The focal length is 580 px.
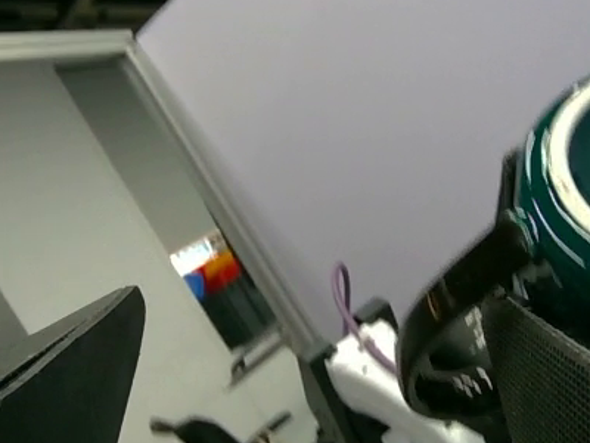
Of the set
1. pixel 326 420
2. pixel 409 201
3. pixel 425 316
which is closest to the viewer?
pixel 425 316

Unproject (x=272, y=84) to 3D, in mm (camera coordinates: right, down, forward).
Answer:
(-31, -191, 807)

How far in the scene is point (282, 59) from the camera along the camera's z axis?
79.1 centimetres

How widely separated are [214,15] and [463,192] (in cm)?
42.9

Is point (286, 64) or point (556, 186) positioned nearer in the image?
point (556, 186)

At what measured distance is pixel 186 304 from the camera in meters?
3.25

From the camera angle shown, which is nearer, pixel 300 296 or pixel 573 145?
pixel 573 145

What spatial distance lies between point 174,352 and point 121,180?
1.00 meters

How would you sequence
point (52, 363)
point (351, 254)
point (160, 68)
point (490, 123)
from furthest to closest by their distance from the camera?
point (160, 68) → point (351, 254) → point (490, 123) → point (52, 363)

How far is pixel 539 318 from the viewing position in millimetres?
110

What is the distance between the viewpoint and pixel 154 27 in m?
0.88

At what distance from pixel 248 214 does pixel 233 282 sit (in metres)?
2.62

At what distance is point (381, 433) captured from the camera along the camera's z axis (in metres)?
0.55

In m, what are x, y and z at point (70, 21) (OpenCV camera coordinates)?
(-1.113, -0.991, 2.874)

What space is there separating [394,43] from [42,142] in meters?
2.75

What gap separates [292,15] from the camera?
76.6 centimetres

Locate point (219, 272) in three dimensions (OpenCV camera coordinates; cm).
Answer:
(-44.2, 29.6, 342.7)

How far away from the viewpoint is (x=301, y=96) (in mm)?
792

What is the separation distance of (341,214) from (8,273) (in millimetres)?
2318

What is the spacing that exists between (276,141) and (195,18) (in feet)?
0.71

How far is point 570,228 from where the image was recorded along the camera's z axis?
0.336ft

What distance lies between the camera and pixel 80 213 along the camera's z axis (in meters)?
3.03
